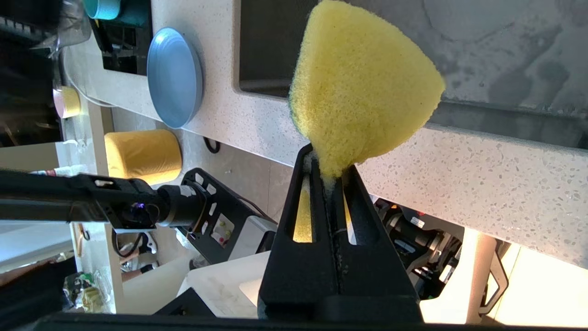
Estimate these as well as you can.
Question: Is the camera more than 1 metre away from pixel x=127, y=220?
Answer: no

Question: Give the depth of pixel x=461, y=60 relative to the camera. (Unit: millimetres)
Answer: 456 millimetres

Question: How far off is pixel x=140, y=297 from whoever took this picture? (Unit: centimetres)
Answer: 164.2 centimetres

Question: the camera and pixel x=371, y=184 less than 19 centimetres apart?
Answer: no

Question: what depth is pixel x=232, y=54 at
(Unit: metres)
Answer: 0.508 metres

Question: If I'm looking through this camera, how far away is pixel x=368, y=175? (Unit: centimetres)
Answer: 38.0 centimetres

